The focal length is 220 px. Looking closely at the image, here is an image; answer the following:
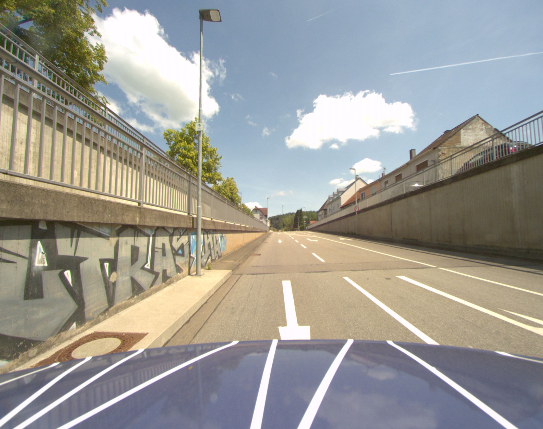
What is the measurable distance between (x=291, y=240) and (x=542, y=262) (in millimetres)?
18728

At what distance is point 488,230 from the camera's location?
407 inches

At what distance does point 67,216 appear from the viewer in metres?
2.76

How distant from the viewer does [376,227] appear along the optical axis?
878 inches

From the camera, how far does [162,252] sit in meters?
5.04

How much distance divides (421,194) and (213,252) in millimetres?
14433

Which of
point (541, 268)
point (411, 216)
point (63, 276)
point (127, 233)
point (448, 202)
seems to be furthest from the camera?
point (411, 216)

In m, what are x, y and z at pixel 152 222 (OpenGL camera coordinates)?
(-2.42, -0.18, -4.57)

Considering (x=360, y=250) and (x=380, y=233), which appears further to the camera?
(x=380, y=233)

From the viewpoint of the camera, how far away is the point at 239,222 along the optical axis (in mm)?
15796

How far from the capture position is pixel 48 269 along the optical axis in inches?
102

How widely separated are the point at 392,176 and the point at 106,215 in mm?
37411

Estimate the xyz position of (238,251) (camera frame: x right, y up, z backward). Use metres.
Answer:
(-2.08, -2.37, -13.90)

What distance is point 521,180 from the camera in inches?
353

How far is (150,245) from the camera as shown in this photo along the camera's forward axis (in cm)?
467

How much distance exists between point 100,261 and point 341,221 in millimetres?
34068

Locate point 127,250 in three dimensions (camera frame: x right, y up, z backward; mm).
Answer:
(-2539, -647, -3950)

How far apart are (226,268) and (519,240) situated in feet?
39.3

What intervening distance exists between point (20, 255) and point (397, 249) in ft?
51.0

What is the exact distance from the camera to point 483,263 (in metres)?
8.40

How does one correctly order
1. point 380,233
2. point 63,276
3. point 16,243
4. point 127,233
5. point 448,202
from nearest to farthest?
point 16,243 < point 63,276 < point 127,233 < point 448,202 < point 380,233

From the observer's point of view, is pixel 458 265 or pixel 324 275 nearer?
pixel 324 275

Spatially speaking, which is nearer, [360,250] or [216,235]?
[216,235]
